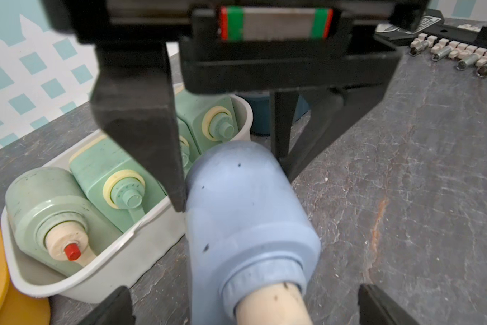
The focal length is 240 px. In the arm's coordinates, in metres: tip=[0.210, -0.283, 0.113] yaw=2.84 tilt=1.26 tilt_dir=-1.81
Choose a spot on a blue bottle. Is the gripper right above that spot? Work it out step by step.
Blue bottle: pixel (240, 224)
Where the gripper would land: (241, 301)
Gap right in the picture ≈ 0.006 m
Gap up in the picture ≈ 0.015 m
Picture right, in the arm's axes = (cos(yaw), sin(yaw)) = (cos(2.84), sin(2.84)) = (-0.955, 0.297)
Picture up, in the arm's axes = (-sin(yaw), cos(yaw)) = (-0.297, -0.955)
Move = gap right × picture right + gap up × picture up = 0.006 × (-0.955, 0.297) + 0.015 × (-0.297, -0.955) = (-0.010, -0.013) m
Target = tip + move = (0.210, -0.283) + (-0.010, -0.013) = (0.200, -0.296) m
Distance to move = √((-0.010)² + (-0.013)²) = 0.016 m
Lined up (within 0.02 m)? 0.016 < 0.02, so yes
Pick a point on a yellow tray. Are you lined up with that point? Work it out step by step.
Yellow tray: pixel (21, 310)
Where the gripper would land: (241, 301)
Gap right in the picture ≈ -0.183 m
Gap up in the picture ≈ 0.026 m, after correcting for the viewing angle (in raw pixels, the point is below the landing spot)
Picture right, in the arm's axes = (cos(yaw), sin(yaw)) = (cos(2.84), sin(2.84)) = (-0.955, 0.297)
Picture up, in the arm's axes = (-sin(yaw), cos(yaw)) = (-0.297, -0.955)
Move = gap right × picture right + gap up × picture up = -0.183 × (-0.955, 0.297) + 0.026 × (-0.297, -0.955) = (0.167, -0.079) m
Target = tip + move = (0.210, -0.283) + (0.167, -0.079) = (0.377, -0.362) m
Distance to move = √(0.167² + (-0.079)²) = 0.185 m
Lined up (within 0.02 m)? 0.185 ≥ 0.02, so no
